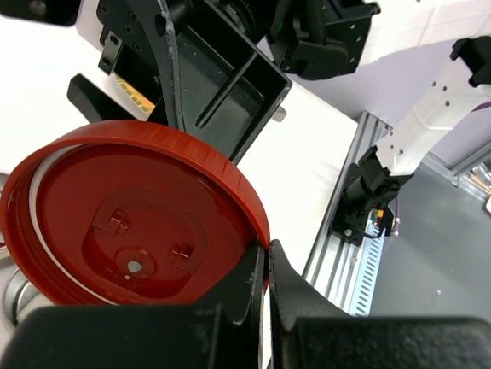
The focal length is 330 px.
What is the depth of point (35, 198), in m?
0.146
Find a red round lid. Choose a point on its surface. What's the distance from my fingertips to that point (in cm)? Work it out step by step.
Where the fingertips would meet: at (264, 248), depth: about 14.9 cm
Red round lid: at (126, 211), depth: about 14.9 cm
Ahead = object depth - fingertip depth = 14.9 - 14.9 = 0.0 cm
Right of the fingertips: about -6.2 cm
Down from the fingertips: about -1.7 cm
Straight-line distance = sqrt(ahead^2 + right^2 + down^2) = sqrt(0.0^2 + (-6.2)^2 + (-1.7)^2) = 6.4 cm
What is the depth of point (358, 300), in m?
0.572
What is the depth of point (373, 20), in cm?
26.3
